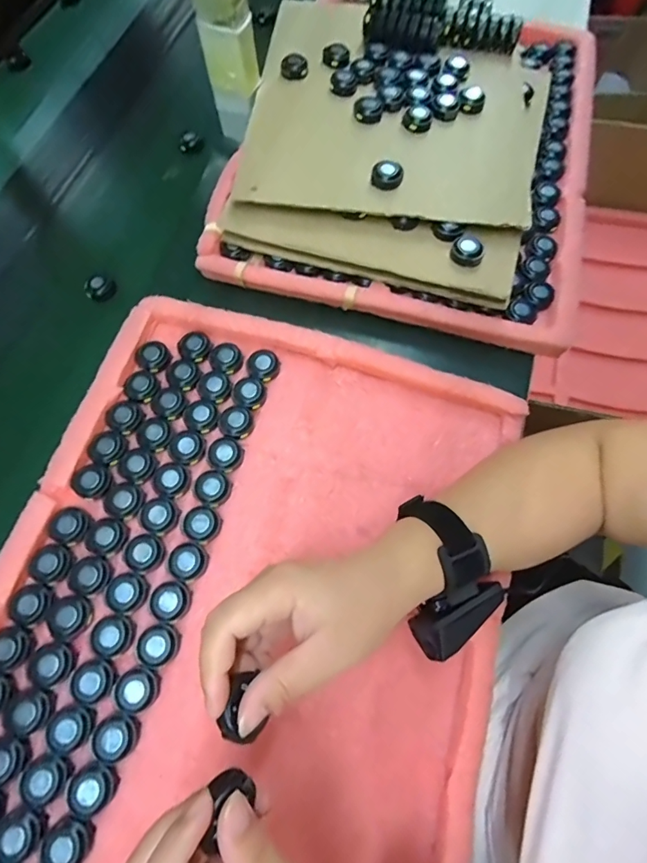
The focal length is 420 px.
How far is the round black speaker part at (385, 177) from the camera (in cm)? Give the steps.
Edge pixels: (371, 175), (403, 175)
Actual size: about 3.2 cm
Size in the image = 403 - 371 = 32 px
Distance = focal length * actual size / size in the image = 420 * 3.2 / 32 = 42.0 cm
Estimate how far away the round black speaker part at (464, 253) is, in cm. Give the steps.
Edge pixels: (450, 251), (483, 251)
Actual size: about 3.2 cm
Size in the image = 483 - 450 = 33 px
Distance = focal length * actual size / size in the image = 420 * 3.2 / 33 = 40.7 cm
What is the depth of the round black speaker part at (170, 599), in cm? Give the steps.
Edge pixels: (149, 601), (190, 601)
Actual size: about 3.1 cm
Size in the image = 190 - 149 = 41 px
Distance = focal length * actual size / size in the image = 420 * 3.1 / 41 = 31.8 cm
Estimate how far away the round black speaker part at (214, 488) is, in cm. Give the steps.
Edge pixels: (194, 488), (231, 488)
Actual size: about 3.1 cm
Size in the image = 231 - 194 = 37 px
Distance = focal length * actual size / size in the image = 420 * 3.1 / 37 = 35.2 cm
